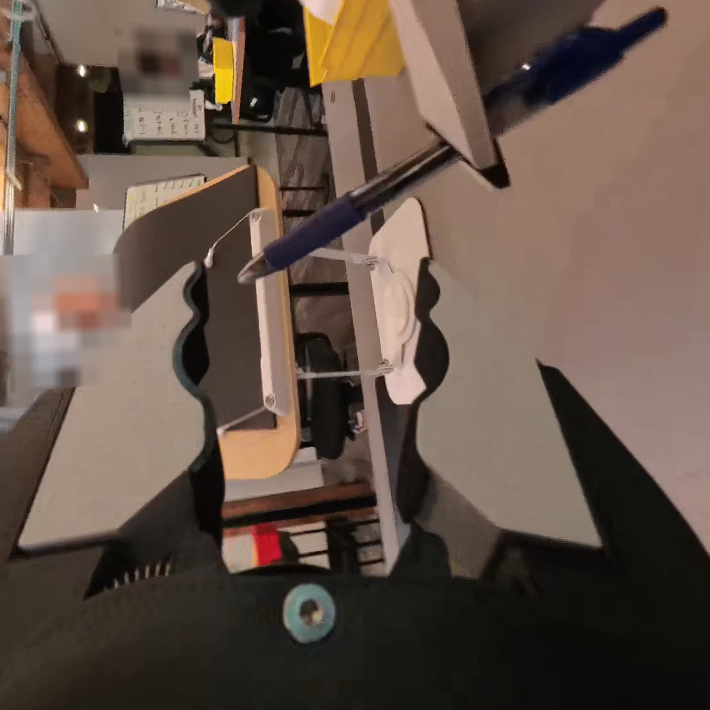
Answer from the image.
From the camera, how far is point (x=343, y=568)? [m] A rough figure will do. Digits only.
2.08
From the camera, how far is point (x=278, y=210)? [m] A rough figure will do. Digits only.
0.45
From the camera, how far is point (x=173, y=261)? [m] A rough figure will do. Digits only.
0.51
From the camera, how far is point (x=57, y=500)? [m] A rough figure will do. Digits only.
0.06
